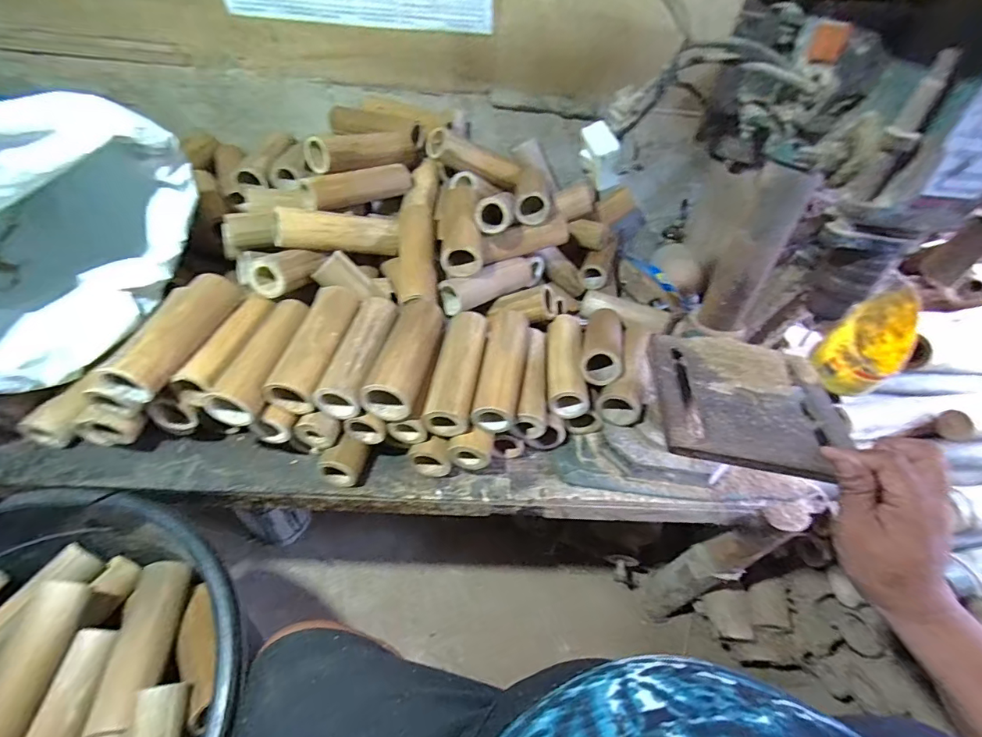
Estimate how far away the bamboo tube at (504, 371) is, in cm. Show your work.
Edge pixels: (512, 310), (489, 432)
True span ≈ 16.7 cm
Span in pixels = sqrt((512 - 489)^2 + (432 - 310)^2) = 124 px
Focal length ≈ 450 px
Depth = focal length * true span / span in pixels = 450 * 16.7 / 124 = 60.6 cm
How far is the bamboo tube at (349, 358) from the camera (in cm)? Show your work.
Edge pixels: (388, 299), (330, 415)
True span ≈ 17.0 cm
Span in pixels = sqrt((388 - 330)^2 + (415 - 299)^2) = 130 px
Depth = focal length * true span / span in pixels = 450 * 17.0 / 130 = 58.8 cm
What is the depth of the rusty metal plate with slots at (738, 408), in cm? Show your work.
Edge pixels: (654, 387), (848, 424)
True span ≈ 18.6 cm
Span in pixels = sqrt((848 - 654)^2 + (424 - 387)^2) = 197 px
Depth = focal length * true span / span in pixels = 450 * 18.6 / 197 = 42.5 cm
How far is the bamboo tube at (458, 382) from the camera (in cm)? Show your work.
Edge pixels: (466, 312), (442, 437)
True span ≈ 17.1 cm
Span in pixels = sqrt((466 - 442)^2 + (437 - 312)^2) = 127 px
Depth = focal length * true span / span in pixels = 450 * 17.1 / 127 = 60.6 cm
